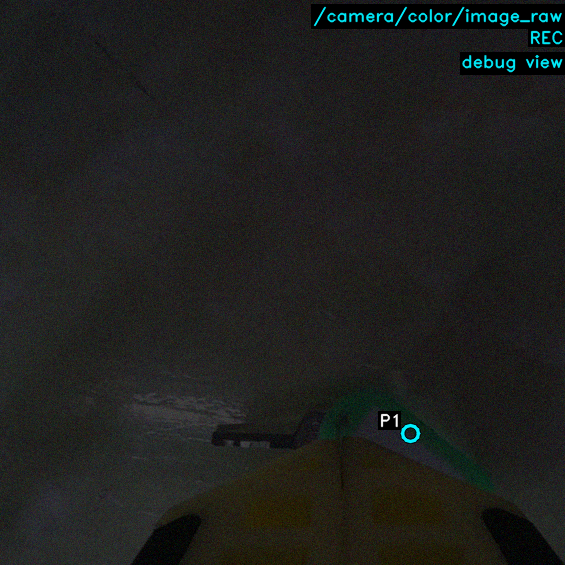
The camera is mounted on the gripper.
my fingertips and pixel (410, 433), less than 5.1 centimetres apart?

Yes.

